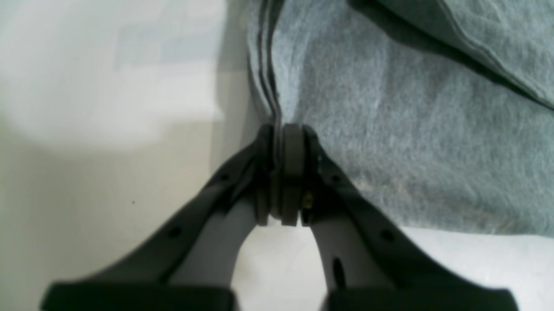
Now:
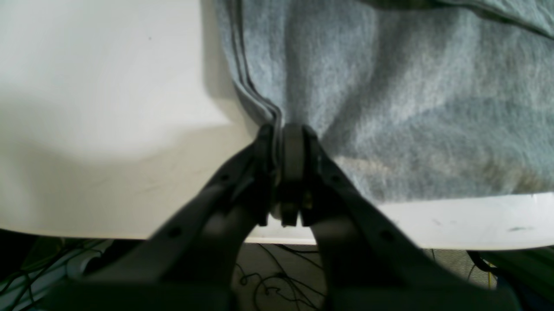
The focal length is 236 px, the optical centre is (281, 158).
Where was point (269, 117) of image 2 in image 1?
moved
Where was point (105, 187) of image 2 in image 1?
out of view
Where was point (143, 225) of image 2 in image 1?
out of view
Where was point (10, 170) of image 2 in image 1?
out of view
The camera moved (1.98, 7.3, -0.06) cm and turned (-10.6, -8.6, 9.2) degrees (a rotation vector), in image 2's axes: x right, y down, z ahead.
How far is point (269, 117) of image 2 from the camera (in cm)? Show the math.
Match in image 1: it moved, so can't triangulate
Depth ~ 11.4 cm
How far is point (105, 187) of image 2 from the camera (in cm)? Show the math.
Match in image 1: out of view, so can't triangulate
Depth ~ 14.1 cm
